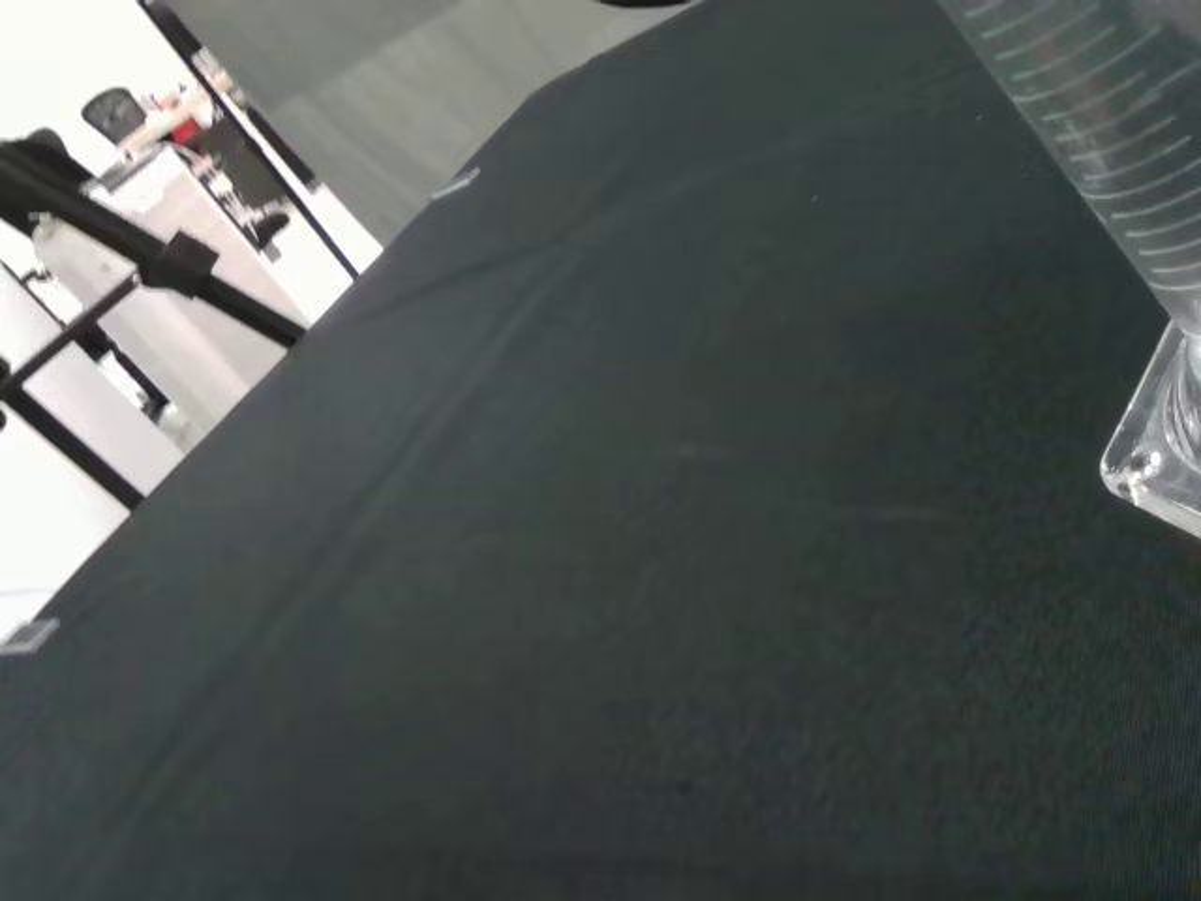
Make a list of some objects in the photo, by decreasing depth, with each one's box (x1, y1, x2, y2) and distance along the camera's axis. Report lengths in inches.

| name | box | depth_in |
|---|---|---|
| black office chair | [83, 88, 146, 145] | 234.5 |
| black metal stand | [0, 145, 304, 509] | 29.1 |

